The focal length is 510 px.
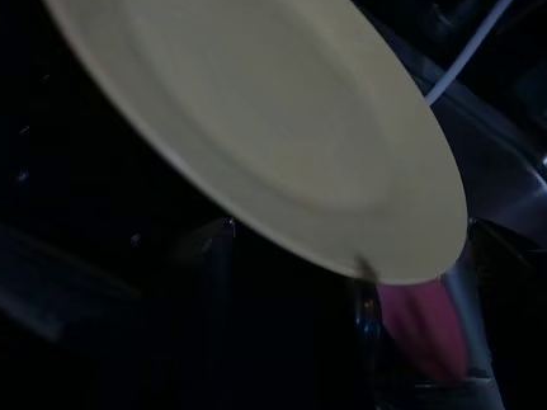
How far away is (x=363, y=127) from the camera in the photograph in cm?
24.2

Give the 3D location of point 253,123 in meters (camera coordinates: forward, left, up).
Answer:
(0.192, 0.007, 0.031)

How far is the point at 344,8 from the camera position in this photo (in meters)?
0.261

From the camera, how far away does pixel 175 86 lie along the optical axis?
6.75 inches

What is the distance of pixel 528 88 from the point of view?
0.640 metres

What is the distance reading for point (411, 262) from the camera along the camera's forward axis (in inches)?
7.20

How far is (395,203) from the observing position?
21.5 cm

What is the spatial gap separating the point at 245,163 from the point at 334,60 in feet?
0.362

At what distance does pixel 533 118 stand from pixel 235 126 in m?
0.595

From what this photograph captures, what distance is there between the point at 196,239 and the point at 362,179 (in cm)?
12.8

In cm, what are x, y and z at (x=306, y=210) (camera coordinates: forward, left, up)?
(17.9, -1.2, -0.2)

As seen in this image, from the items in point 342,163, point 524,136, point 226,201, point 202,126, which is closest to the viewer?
point 226,201

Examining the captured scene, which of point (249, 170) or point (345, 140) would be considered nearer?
point (249, 170)

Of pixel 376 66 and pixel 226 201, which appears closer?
pixel 226 201

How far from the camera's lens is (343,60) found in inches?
10.32

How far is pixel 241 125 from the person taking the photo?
0.186m

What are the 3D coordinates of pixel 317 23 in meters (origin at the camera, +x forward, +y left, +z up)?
(0.258, -0.023, 0.095)

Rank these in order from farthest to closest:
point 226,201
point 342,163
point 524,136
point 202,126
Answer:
point 524,136 > point 342,163 > point 202,126 > point 226,201

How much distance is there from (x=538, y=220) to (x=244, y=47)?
55.9cm

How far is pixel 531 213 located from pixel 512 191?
39 mm

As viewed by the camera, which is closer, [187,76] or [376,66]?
[187,76]

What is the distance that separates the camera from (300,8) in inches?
10.00

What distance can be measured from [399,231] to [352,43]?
4.57 inches
